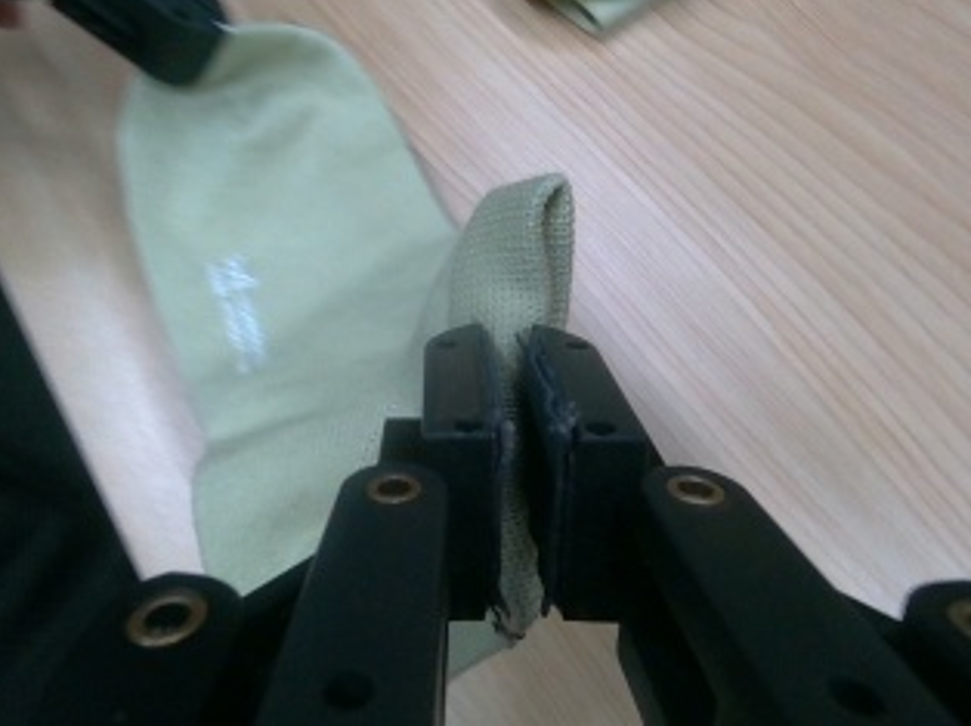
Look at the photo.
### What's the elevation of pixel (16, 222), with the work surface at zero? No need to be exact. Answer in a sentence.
Its height is 0 cm.

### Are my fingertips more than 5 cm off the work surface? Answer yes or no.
yes

